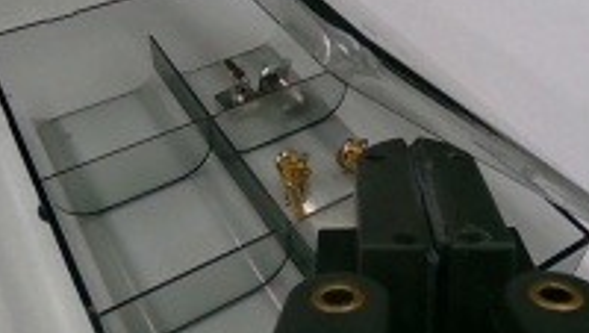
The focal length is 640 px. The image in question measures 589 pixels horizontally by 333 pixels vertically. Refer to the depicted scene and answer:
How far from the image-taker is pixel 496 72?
11.38 inches

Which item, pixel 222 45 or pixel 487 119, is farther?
pixel 222 45

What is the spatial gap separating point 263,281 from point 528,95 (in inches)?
5.79

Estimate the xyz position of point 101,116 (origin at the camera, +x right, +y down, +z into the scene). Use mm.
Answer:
(-79, -21, 274)

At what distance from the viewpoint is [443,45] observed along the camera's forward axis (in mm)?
305

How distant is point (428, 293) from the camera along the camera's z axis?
75 millimetres

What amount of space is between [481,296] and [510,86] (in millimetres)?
227

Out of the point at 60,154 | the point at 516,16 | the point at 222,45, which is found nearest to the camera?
the point at 60,154

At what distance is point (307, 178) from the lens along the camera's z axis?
23.8cm

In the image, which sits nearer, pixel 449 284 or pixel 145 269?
pixel 449 284

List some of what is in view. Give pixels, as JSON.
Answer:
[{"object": "box", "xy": [98, 163]}, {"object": "raised lid", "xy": [348, 60]}]

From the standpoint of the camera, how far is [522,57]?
297mm

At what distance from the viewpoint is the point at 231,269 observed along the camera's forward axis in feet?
0.710

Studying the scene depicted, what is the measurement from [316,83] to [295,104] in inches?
0.46

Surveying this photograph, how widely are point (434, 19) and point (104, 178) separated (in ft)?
0.589

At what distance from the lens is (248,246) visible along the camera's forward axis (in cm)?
22.4

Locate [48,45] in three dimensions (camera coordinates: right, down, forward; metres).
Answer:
(-0.092, -0.046, 0.251)

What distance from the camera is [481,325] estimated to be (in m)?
0.074
